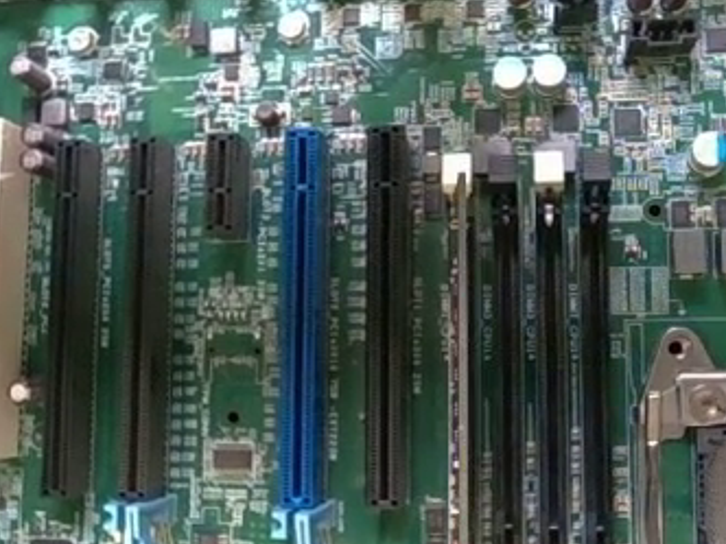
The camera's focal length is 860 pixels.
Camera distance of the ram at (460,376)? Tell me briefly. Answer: Around 20.2 centimetres.
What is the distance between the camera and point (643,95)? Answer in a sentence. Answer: I'd say 20.5 centimetres.
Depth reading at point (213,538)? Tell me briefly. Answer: Roughly 21.3 centimetres from the viewpoint.
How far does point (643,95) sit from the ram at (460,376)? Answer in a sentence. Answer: It's about 8.1 centimetres.
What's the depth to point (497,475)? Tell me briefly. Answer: About 20.0 centimetres.
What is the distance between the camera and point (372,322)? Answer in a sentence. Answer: The depth is 20.4 centimetres.
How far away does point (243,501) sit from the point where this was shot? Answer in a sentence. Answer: Its depth is about 21.3 centimetres.
